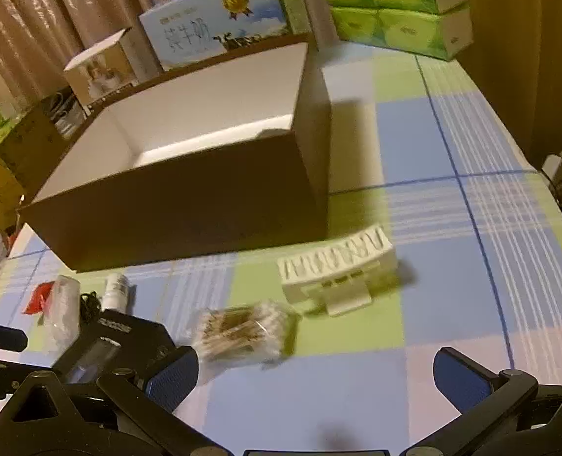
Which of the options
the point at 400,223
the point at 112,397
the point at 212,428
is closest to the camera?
the point at 112,397

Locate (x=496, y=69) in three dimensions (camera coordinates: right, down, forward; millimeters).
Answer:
(464, -367, 661)

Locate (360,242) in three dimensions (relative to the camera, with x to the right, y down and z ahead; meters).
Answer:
(0.058, 0.010, 0.264)

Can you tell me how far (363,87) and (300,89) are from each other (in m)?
0.264

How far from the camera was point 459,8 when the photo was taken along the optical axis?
472 millimetres

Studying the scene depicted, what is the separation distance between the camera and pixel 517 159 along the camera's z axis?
33.2cm

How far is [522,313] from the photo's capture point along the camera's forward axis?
22.4 centimetres

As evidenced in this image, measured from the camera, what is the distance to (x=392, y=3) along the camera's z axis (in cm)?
51.9

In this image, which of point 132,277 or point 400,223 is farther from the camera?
point 132,277

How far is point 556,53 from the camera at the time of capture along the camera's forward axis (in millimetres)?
599

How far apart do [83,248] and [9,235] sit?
1.110 meters

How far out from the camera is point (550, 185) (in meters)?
0.568

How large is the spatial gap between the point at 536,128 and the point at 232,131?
2.466 feet

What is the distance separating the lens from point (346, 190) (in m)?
0.376

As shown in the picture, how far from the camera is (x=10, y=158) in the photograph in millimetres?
1061

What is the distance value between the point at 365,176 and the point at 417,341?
0.195 meters

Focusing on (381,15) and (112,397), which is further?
(381,15)

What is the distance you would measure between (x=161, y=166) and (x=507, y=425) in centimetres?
29.0

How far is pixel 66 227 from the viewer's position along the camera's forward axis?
0.366 m

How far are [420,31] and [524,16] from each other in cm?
31.4

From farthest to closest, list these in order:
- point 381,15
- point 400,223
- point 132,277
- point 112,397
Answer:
point 381,15 → point 132,277 → point 400,223 → point 112,397

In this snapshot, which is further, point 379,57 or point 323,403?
point 379,57

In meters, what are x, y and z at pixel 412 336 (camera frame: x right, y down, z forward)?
(0.095, 0.078, 0.245)
